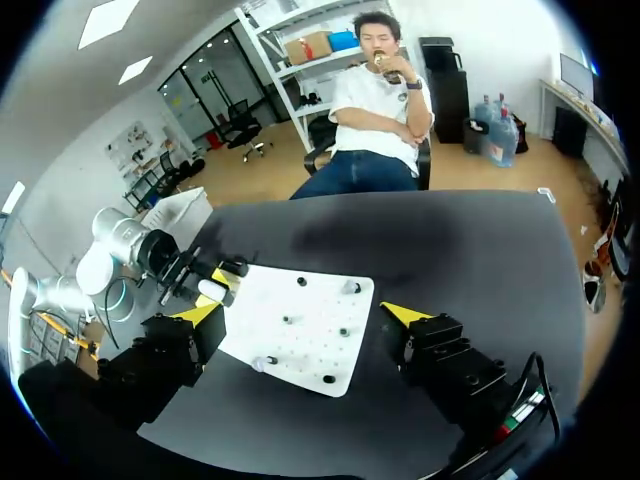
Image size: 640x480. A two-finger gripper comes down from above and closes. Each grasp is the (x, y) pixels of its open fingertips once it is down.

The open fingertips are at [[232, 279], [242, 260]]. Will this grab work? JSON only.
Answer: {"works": true}

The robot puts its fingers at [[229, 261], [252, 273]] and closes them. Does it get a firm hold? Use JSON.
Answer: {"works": true}

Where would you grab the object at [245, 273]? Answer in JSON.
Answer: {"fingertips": [[231, 282], [240, 257]]}

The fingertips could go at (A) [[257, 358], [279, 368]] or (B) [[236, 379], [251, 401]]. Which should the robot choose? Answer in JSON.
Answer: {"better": "A", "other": "misses"}

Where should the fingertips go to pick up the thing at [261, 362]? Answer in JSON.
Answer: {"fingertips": [[259, 355], [276, 376]]}

